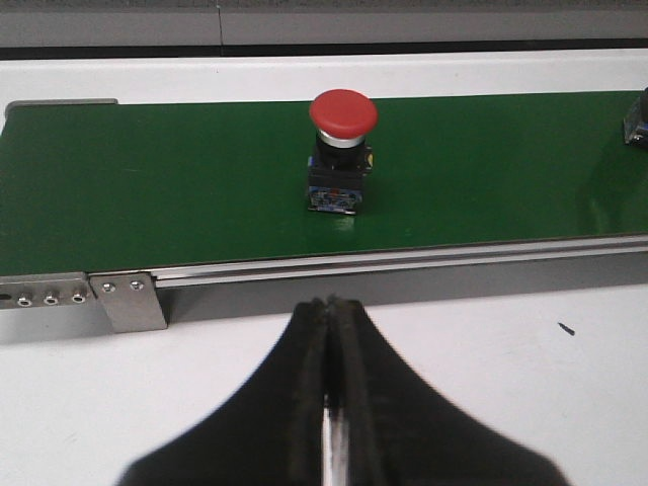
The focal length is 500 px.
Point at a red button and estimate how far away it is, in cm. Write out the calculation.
Pixel: (342, 113)
Opposite edges: (310, 113), (377, 113)
Apparent size = 377 − 310 = 67 px
Physical size ≈ 3.7 cm
Depth = focal length × physical size / apparent size = 500 × 3.7 / 67 = 27.6 cm
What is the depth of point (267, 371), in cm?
8.5
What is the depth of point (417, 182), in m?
0.348
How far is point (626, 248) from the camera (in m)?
0.345
